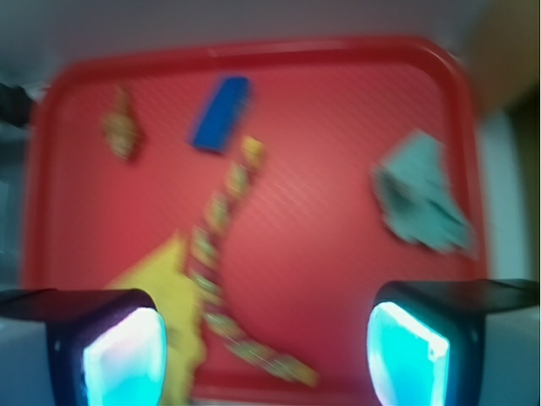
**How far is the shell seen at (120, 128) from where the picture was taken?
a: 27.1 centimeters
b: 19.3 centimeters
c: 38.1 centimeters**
a: 27.1 centimeters

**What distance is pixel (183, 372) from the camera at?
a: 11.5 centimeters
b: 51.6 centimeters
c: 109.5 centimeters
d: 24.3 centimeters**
d: 24.3 centimeters

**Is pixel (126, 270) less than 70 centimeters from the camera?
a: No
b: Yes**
b: Yes

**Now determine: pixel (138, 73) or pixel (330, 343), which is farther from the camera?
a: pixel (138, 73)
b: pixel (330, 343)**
a: pixel (138, 73)

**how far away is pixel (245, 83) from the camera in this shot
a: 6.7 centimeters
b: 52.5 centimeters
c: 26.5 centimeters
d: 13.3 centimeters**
c: 26.5 centimeters

